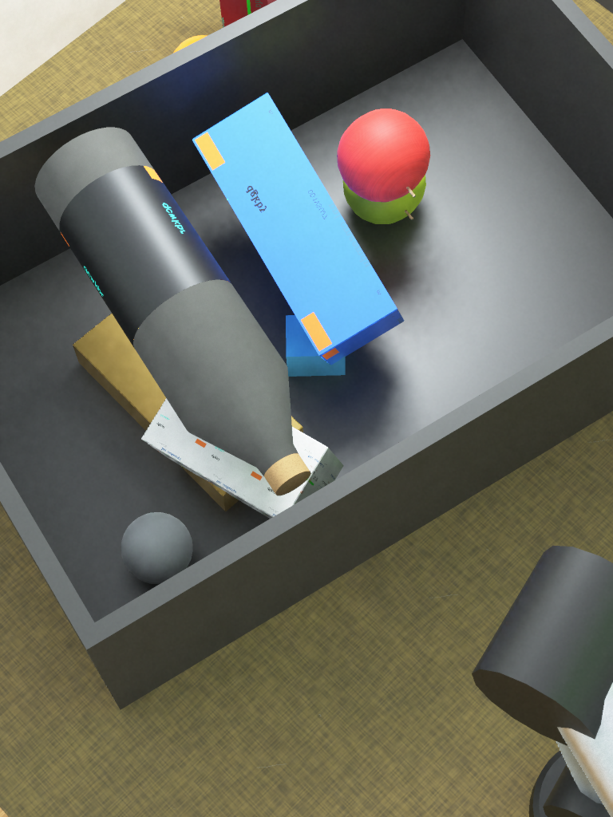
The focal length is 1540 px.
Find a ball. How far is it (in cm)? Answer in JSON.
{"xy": [156, 547], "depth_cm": 119.1}
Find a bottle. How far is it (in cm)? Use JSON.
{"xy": [173, 301], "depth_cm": 111.8}
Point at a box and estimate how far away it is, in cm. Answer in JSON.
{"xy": [298, 230], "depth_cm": 122.8}
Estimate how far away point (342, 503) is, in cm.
109.5
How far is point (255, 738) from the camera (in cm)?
118.5
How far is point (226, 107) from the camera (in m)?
1.328
